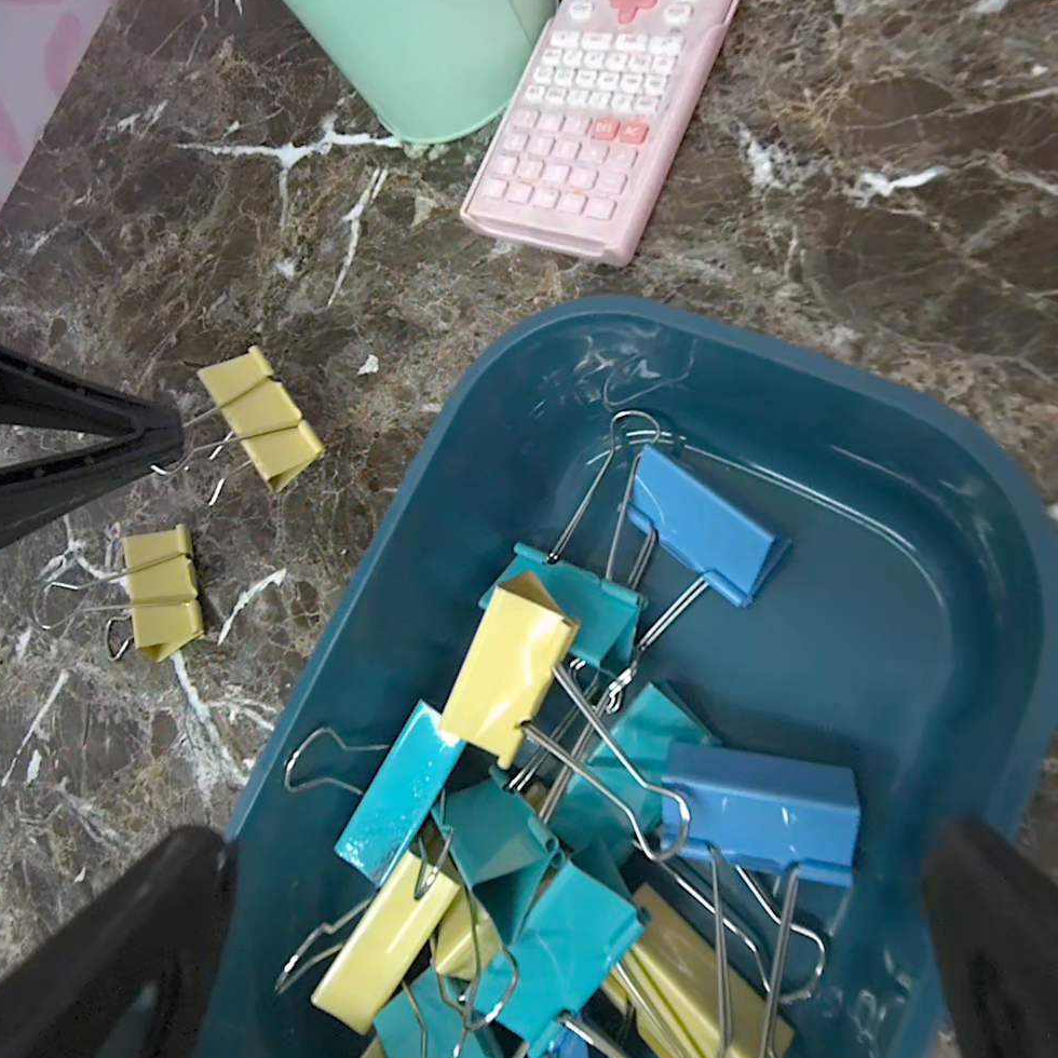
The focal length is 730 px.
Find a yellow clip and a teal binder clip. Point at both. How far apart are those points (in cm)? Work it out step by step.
Yellow clip: pixel (527, 634), depth ~ 21.7 cm
Teal binder clip: pixel (419, 764), depth ~ 23.1 cm
Difference in the image plane ~ 5.5 cm
Depth difference = 23.1 - 21.7 = 1.4 cm
Distance = sqrt(difference in the image plane**2 + depth difference**2) = sqrt(5.5**2 + 1.4**2) = 5.7 cm
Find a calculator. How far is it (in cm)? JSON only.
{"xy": [585, 144], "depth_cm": 29.3}
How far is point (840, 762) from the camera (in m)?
0.209
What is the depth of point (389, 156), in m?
0.361
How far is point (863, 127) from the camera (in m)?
0.265
